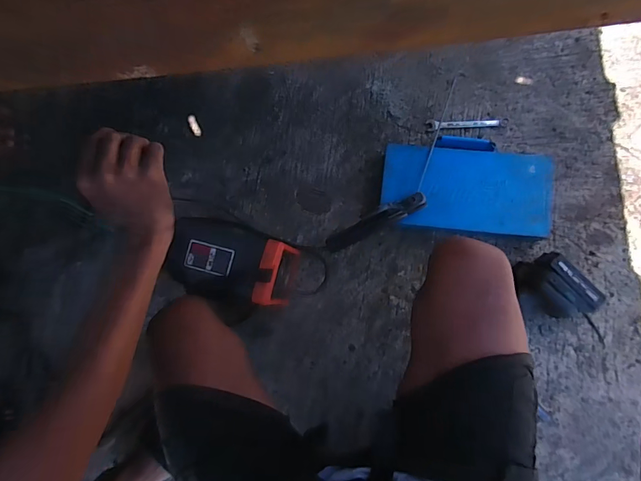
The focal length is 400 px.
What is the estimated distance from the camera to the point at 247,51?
242 mm

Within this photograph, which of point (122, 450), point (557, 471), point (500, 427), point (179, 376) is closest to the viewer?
point (500, 427)

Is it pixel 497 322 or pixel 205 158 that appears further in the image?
pixel 205 158

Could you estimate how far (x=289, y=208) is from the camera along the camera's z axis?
81.5 centimetres

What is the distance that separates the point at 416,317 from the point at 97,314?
377mm

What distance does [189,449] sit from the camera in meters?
0.522

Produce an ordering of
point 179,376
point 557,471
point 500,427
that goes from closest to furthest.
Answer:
point 500,427 < point 179,376 < point 557,471

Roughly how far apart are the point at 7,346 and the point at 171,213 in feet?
2.265

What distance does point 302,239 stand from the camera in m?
0.794

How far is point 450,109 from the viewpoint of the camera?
31.32 inches

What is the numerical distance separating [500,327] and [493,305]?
0.085 feet

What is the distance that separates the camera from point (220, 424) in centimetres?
54.3

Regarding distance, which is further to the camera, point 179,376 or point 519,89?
point 519,89

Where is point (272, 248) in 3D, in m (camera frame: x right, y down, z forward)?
(-0.077, 0.013, 0.636)

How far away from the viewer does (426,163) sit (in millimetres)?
744

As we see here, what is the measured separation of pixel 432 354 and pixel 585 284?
13.20 inches

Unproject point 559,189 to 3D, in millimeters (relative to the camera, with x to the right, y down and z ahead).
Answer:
(454, -97, 754)

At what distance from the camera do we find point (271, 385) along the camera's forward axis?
0.757 m

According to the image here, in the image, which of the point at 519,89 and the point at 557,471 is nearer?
the point at 557,471

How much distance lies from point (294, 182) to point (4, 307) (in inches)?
26.53

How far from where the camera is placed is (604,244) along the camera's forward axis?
725 millimetres

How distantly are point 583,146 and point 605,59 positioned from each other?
7.29 inches

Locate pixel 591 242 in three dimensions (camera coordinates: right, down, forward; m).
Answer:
(0.497, 0.004, 0.728)
